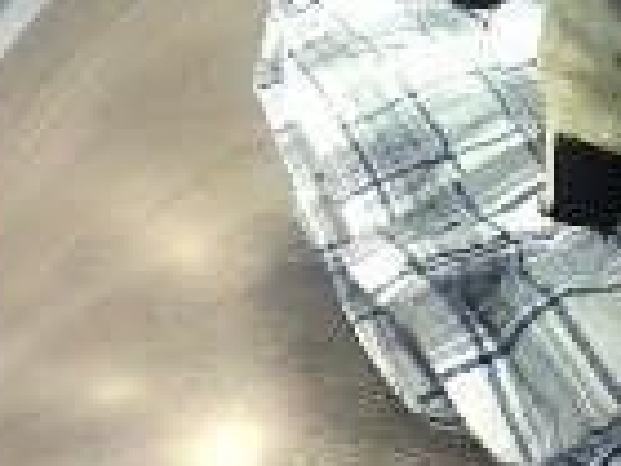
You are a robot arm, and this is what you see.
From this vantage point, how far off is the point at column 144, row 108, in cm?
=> 22.7
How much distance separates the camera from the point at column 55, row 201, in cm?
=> 24.0
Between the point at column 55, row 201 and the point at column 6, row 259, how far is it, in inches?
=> 3.8
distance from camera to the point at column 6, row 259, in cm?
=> 25.4
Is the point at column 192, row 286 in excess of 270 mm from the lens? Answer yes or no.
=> no
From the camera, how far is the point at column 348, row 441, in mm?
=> 105
